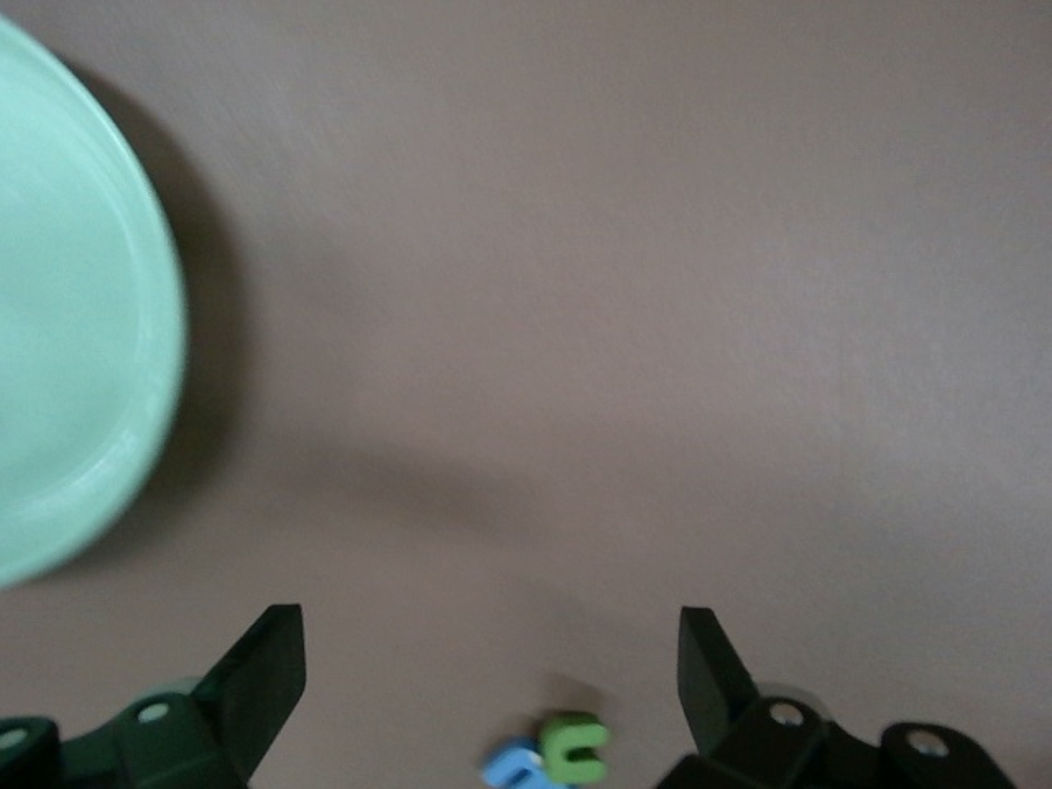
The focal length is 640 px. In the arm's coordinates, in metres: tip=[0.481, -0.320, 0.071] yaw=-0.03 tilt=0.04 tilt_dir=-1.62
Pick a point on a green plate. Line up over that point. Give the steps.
Green plate: pixel (92, 321)
Going straight down, the gripper lands at: (504, 538)
Error right in the picture: about -0.143 m
Error up in the picture: about 0.086 m
Picture right, in the arm's axes = (cos(yaw), sin(yaw)) = (cos(-0.03), sin(-0.03)) = (1.000, -0.030)
Picture up, in the arm's axes = (-sin(yaw), cos(yaw)) = (0.030, 1.000)
Move = error right * picture right + error up * picture up = -0.143 * (1.000, -0.030) + 0.086 * (0.030, 1.000) = (-0.140, 0.090) m
New position = tip + move = (0.481, -0.320) + (-0.140, 0.090) = (0.341, -0.230) m
Length of the move = sqrt((-0.140)^2 + 0.090^2) = 0.166 m
Lined up already (within 0.02 m)? 0.166 >= 0.02, so no
